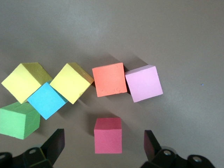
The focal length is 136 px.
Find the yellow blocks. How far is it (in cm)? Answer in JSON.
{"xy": [72, 82], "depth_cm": 27.5}
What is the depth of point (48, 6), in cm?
30.4
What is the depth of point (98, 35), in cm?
31.3
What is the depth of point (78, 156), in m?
0.373
